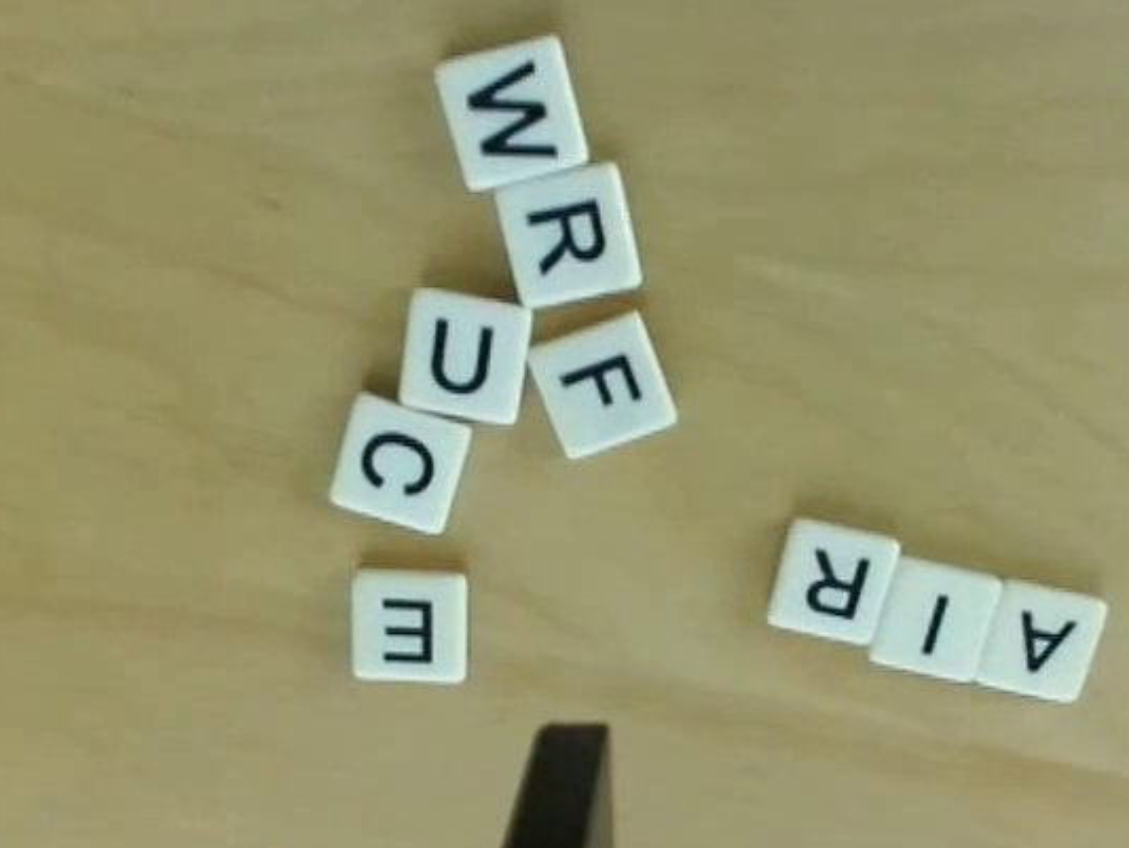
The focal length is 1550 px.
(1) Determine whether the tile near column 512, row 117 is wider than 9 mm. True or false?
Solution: True
